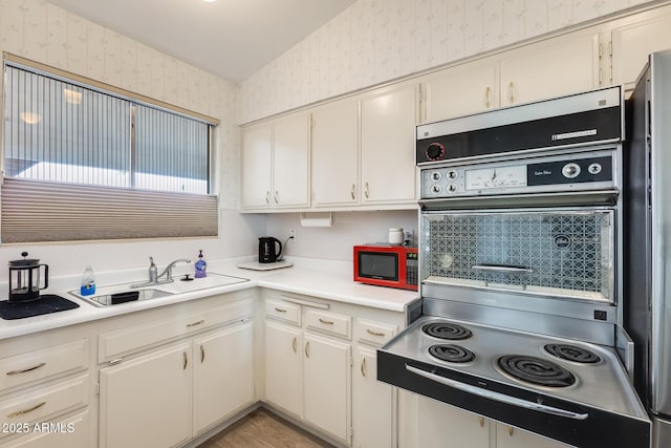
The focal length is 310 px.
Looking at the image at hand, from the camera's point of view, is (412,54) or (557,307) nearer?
(557,307)

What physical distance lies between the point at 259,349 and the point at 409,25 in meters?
2.41

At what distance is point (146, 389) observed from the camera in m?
1.66

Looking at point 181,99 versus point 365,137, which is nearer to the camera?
point 365,137

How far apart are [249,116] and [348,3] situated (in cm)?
126

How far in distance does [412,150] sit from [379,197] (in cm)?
37

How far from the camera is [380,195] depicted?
2062 mm

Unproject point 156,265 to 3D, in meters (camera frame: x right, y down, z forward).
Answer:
(-1.38, 0.32, 2.36)

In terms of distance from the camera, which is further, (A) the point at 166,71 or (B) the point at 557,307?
(A) the point at 166,71

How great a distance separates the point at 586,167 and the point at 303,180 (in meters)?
1.78

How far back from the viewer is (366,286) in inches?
79.9

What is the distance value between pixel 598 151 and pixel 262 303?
6.82 feet

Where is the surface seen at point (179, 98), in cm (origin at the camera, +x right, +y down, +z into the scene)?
(-127, -103, 250)

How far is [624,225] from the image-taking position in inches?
48.2

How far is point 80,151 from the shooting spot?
2014 millimetres

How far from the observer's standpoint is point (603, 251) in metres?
1.26

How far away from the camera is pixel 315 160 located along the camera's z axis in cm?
241

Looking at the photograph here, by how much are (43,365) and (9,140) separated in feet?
4.30

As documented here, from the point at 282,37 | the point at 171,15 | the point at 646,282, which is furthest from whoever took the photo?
the point at 282,37

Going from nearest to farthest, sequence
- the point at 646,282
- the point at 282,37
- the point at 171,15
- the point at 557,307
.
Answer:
the point at 646,282 < the point at 557,307 < the point at 171,15 < the point at 282,37

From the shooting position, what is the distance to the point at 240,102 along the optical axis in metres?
2.94

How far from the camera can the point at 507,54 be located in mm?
1636

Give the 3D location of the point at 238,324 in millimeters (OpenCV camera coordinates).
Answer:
(-670, 695, 2121)
